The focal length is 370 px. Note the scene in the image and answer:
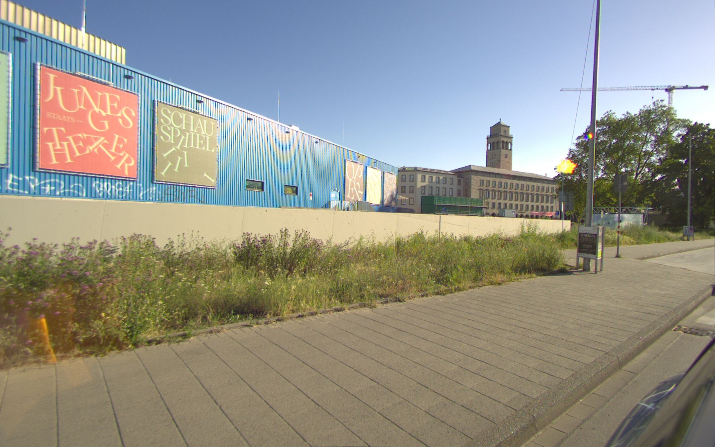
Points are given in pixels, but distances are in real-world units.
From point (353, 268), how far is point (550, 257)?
19.3 ft

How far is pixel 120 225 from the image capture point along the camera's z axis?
698 centimetres

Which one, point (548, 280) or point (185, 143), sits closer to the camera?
point (548, 280)

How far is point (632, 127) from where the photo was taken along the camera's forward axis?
64.8 m

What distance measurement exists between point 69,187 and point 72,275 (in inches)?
648

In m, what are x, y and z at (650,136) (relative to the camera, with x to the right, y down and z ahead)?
(52.01, -13.98, 64.61)

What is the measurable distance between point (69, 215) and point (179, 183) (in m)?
16.3

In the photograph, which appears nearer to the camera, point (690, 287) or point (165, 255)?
point (165, 255)

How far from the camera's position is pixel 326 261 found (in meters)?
8.15

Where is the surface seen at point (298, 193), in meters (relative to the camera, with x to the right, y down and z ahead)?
(-4.73, -2.20, 32.24)

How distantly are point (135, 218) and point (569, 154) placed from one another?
7979cm

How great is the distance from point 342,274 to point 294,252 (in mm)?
1014

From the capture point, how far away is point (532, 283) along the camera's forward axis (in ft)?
26.1

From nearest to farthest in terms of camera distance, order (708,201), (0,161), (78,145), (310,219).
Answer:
(310,219)
(0,161)
(78,145)
(708,201)

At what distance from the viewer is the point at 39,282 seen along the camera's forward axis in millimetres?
4142

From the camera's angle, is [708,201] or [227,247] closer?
[227,247]

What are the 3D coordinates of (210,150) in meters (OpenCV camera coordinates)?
(-9.13, -4.26, 23.76)

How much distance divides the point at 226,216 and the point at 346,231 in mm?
3575

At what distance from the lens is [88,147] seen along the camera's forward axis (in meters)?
17.4

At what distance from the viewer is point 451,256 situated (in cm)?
870

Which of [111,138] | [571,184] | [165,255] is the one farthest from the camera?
[571,184]

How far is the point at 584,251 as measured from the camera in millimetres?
10764

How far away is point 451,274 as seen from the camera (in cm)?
766
